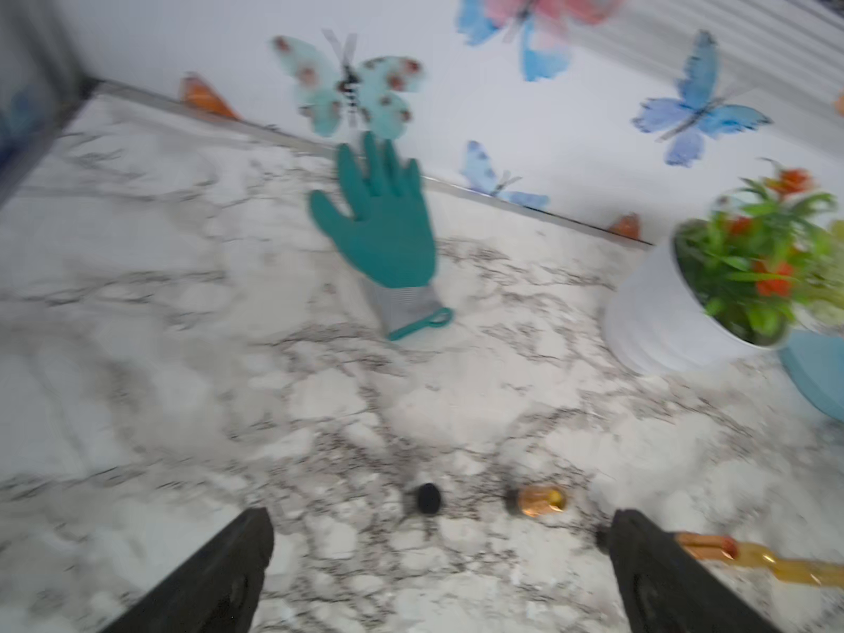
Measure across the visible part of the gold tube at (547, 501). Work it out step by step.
True span ≈ 3.7 cm
Edge pixels: (516, 501), (567, 501)
Span in pixels = 567 - 516 = 51 px
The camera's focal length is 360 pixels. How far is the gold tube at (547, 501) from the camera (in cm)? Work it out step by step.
Distance = focal length · true span / span in pixels = 360 · 3.7 / 51 = 26.1 cm
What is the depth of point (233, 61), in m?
0.351
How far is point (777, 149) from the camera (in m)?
0.404
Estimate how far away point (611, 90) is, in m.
0.359
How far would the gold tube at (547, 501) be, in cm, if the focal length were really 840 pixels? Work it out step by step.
Distance = focal length · true span / span in pixels = 840 · 3.7 / 51 = 60.9 cm
